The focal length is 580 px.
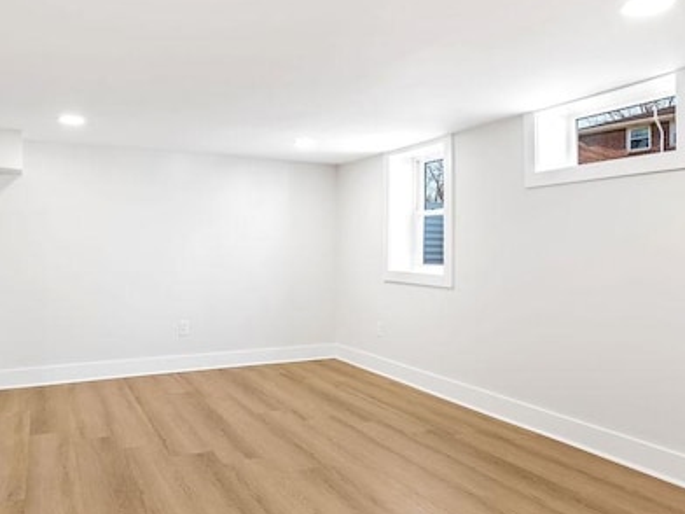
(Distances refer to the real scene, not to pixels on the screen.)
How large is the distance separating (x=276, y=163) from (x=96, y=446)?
3475 millimetres

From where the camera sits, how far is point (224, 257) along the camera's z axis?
19.2 ft

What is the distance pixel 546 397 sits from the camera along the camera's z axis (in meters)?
3.86

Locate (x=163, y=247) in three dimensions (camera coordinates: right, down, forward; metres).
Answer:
(-1.74, -0.10, 5.56)

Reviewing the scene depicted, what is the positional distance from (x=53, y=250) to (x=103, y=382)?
4.12 ft

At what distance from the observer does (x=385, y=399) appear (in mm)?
4710

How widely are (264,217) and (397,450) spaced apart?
3174 mm

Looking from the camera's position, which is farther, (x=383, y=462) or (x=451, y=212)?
(x=451, y=212)

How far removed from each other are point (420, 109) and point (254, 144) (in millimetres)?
1863

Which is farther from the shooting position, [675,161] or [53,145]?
[53,145]

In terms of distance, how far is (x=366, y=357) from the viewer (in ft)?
19.4

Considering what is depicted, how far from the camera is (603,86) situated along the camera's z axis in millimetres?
3320

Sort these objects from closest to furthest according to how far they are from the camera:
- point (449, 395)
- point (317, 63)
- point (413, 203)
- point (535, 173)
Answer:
point (317, 63)
point (535, 173)
point (449, 395)
point (413, 203)

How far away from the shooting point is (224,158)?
19.2ft

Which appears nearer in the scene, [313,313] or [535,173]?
[535,173]

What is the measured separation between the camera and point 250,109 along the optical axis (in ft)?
12.7

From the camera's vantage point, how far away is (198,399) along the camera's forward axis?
4.61 m

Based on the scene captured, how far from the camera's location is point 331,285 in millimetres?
6471

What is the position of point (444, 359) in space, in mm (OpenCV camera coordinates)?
(827, 830, 4796)

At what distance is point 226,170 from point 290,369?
211 centimetres

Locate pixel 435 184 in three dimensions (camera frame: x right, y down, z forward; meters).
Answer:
(0.88, -0.69, 5.51)

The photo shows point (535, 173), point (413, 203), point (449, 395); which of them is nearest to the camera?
point (535, 173)

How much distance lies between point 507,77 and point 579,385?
1904 millimetres
